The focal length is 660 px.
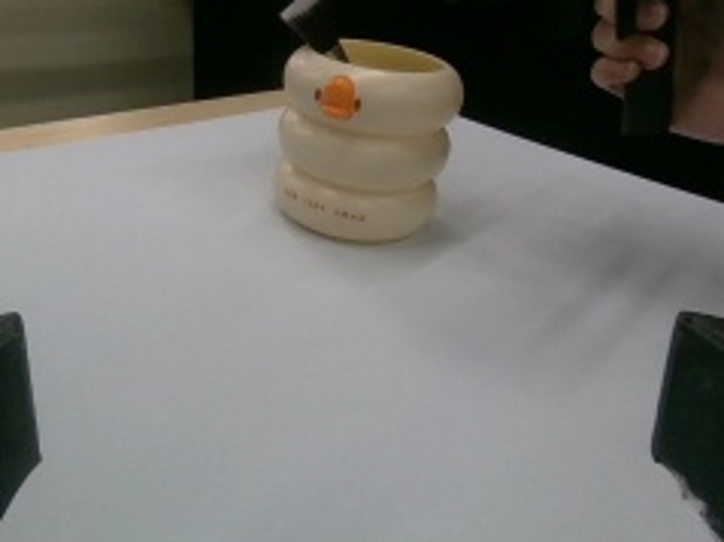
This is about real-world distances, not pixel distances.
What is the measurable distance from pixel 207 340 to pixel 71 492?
97 millimetres

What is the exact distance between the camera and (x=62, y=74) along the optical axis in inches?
62.03

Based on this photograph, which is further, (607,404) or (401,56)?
(401,56)

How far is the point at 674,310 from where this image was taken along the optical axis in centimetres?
38.5

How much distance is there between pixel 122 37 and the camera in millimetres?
1680

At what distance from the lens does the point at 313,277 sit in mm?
348

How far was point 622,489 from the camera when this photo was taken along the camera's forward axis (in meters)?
0.25

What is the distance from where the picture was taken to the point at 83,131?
0.53 m

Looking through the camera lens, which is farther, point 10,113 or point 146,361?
point 10,113

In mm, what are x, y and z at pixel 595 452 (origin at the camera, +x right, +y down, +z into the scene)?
(90, 71, 268)

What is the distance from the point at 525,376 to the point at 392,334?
0.06 m

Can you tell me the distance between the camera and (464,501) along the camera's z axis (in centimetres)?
23.2

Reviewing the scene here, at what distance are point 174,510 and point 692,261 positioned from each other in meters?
0.37

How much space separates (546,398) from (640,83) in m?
0.19

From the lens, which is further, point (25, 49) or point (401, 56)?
point (25, 49)

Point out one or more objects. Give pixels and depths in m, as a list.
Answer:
- pot (368, 134): 0.358 m
- small orange beak (337, 98): 0.345 m

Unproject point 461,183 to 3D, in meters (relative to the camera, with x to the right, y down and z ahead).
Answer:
(0.073, -0.065, 0.509)

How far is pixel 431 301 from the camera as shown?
0.35 meters
